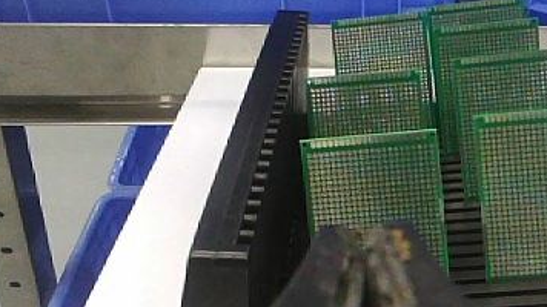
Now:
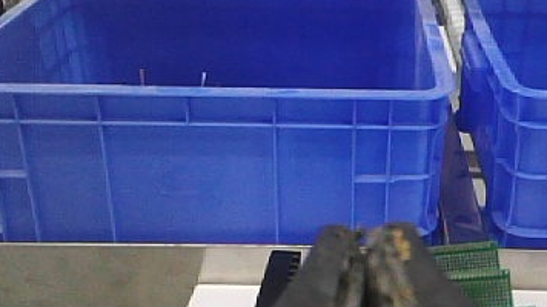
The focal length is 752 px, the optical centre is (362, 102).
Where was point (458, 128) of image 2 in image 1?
out of view
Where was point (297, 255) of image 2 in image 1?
[304, 15]
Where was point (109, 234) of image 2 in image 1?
[104, 13]
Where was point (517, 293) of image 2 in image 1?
hidden
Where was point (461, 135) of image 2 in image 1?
out of view
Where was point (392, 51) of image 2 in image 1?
out of view
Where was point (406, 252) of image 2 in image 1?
on the gripper
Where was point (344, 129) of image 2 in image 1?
out of view
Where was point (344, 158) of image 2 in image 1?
out of view
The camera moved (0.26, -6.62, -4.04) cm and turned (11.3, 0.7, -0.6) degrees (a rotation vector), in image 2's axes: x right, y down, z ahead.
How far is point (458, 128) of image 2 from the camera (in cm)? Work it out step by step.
In image 1: out of view, so can't triangulate
Depth by eye: about 88.0 cm
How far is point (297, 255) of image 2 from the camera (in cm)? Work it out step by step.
In image 1: (304, 15)
Lens distortion: small
Corrected for the turn = (304, 15) rotated by (-11.3, -0.7, 0.6) degrees = (295, 163)
Shift in y = 163 - 255 = -92 px
Pixels from centre = 163 - 102 = 61 px
Depth = (focal length * move down - pixels from centre * move ahead) / shift = (752 * (-6.62) - 61 * (-4.04)) / (-92) = (-4978.24 - (-246.44)) / (-92) = -4731.8 / (-92) = 51.4 cm
